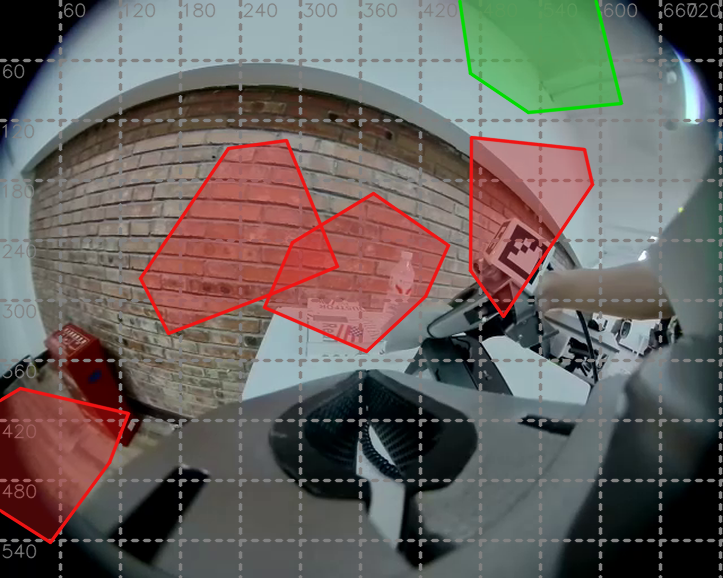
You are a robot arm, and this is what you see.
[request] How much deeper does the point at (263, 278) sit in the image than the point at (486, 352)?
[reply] 228 millimeters
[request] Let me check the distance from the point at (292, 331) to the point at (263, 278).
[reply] 208 millimeters
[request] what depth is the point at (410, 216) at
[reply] 568 millimeters
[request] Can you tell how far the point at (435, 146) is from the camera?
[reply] 521 millimeters
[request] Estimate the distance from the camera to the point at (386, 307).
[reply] 512 millimeters
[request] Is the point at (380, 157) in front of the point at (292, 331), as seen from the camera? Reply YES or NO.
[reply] NO
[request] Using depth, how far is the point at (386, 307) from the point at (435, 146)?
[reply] 648 millimeters
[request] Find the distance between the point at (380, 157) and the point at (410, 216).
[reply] 227 millimeters
